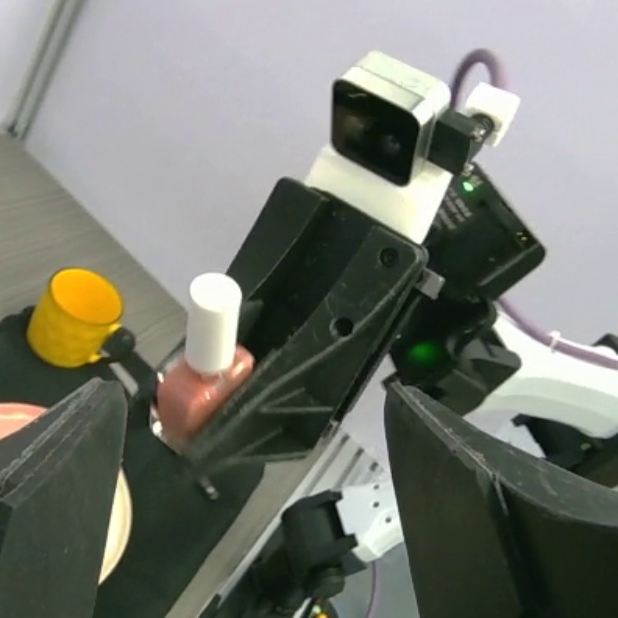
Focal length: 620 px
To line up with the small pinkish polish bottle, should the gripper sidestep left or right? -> left
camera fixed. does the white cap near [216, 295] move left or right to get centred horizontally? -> right
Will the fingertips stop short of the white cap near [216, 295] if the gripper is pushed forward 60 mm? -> no
